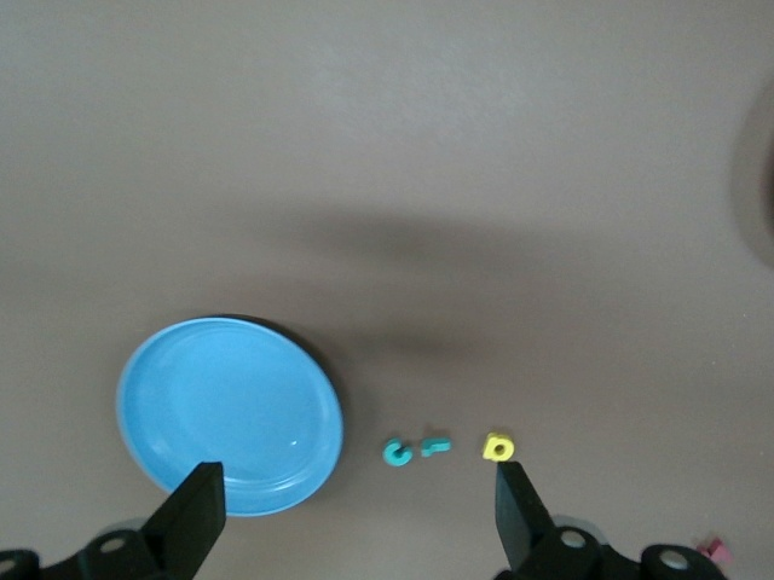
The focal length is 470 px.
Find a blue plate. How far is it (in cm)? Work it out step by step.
Location: (215, 389)
Edges: (124, 372), (338, 456)
Apparent span = sqrt((338 - 124)^2 + (456 - 372)^2) = 230 px
True span: about 19.8 cm
Depth = focal length * true span / apparent span = 470 * 19.8 / 230 = 40.5 cm
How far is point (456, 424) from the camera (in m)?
0.426
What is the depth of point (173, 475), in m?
0.439
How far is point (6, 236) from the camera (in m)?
0.396
